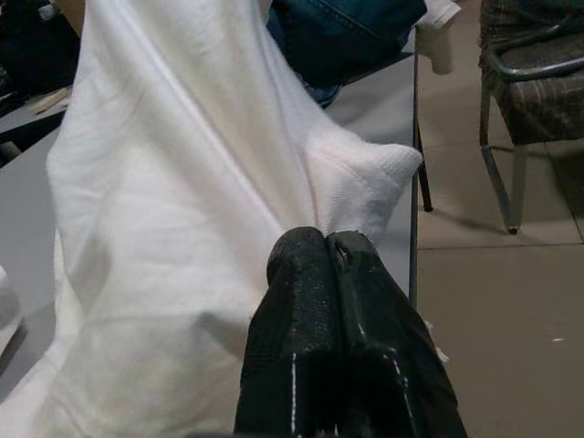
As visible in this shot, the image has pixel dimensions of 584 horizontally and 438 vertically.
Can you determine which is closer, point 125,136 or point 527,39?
point 125,136

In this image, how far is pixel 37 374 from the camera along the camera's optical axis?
0.504 ft

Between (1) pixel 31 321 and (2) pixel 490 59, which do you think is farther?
(2) pixel 490 59

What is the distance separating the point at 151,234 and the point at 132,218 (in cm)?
1.3

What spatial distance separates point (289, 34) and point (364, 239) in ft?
1.025

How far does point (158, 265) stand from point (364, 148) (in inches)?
2.96

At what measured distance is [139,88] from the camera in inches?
5.33

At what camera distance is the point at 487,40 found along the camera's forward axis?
101.3 centimetres

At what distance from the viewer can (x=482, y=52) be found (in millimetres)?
1020

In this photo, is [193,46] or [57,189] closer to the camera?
[193,46]

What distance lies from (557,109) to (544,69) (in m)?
0.096

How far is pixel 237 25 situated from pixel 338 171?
55 mm

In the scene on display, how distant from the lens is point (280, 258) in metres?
0.079

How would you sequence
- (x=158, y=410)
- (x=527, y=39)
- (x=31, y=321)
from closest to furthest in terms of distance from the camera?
(x=158, y=410), (x=31, y=321), (x=527, y=39)

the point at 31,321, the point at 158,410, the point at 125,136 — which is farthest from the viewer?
the point at 31,321

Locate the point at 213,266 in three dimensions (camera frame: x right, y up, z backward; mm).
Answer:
(-24, -14, -110)

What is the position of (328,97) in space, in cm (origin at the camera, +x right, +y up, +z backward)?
(3.3, 12.0, -35.7)

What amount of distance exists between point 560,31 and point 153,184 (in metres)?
1.124

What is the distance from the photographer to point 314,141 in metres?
0.114

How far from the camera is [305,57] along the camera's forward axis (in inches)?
14.01

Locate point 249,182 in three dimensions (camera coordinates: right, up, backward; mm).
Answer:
(-13, 12, -112)

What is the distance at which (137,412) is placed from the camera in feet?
0.349

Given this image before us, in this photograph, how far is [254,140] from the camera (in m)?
0.113
